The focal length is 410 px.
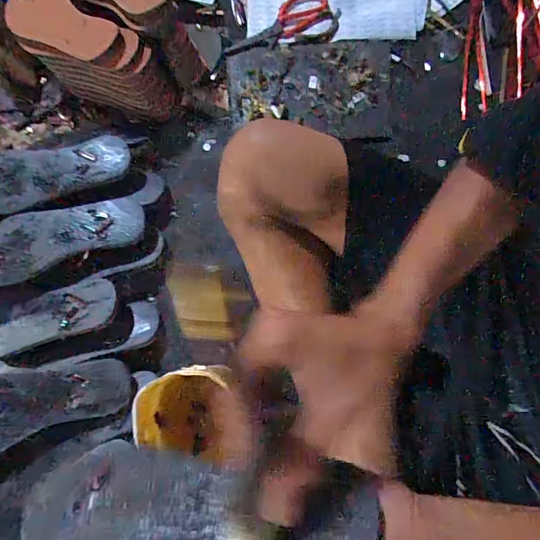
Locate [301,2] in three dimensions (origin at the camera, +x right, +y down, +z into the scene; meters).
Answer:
(0.056, -0.468, 0.687)

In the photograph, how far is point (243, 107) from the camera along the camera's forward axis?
64.6 centimetres

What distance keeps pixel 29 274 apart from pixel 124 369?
18.6 cm

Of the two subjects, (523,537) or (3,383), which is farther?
(3,383)

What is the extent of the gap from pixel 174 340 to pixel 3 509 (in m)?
0.283

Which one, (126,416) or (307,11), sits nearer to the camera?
(126,416)

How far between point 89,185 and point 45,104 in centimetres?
24.8

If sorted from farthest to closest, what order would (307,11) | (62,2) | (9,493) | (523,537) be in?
(307,11), (62,2), (9,493), (523,537)

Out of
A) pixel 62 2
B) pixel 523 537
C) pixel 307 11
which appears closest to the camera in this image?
pixel 523 537

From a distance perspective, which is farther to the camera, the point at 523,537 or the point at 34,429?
the point at 34,429

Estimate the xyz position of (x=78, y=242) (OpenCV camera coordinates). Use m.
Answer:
(-0.265, -0.041, 0.584)

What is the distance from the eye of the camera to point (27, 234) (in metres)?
0.588

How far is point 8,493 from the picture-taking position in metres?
0.551

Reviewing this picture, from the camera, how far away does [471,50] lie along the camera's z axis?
646 millimetres

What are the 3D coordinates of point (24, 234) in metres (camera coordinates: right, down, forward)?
(-0.340, -0.052, 0.589)

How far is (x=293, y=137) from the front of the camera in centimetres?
46.2

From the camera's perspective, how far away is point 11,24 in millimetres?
621

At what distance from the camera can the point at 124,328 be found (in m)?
0.593

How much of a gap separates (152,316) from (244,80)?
0.401m

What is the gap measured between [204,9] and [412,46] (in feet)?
1.212

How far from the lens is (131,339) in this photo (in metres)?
0.590

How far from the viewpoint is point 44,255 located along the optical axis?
0.586 meters

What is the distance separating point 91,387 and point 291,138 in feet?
1.383
